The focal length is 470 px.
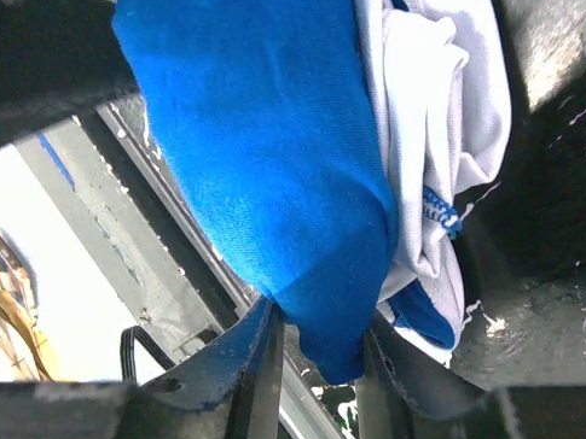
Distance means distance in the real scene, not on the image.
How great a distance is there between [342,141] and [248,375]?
51 mm

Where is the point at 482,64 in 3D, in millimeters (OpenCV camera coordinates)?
(41, -33, 101)

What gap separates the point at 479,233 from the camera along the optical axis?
0.126 m

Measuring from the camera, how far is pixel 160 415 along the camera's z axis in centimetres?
4.0

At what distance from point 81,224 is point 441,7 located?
0.312 meters

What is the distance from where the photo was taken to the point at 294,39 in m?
0.099

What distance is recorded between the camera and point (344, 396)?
0.694 feet

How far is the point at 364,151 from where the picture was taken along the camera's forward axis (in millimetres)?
102

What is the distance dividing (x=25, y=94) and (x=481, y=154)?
111mm

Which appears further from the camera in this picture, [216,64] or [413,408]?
[216,64]

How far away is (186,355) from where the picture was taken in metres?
0.301

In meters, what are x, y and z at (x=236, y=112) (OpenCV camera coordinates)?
(-0.012, -0.023, 0.103)

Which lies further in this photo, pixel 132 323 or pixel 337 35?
pixel 132 323

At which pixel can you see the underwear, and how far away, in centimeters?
(260,154), 10.4 centimeters

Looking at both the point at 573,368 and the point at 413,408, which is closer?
the point at 413,408

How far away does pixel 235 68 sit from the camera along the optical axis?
4.01 inches

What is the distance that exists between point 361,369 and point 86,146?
23.2 cm

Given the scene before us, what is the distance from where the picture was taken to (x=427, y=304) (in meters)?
0.126
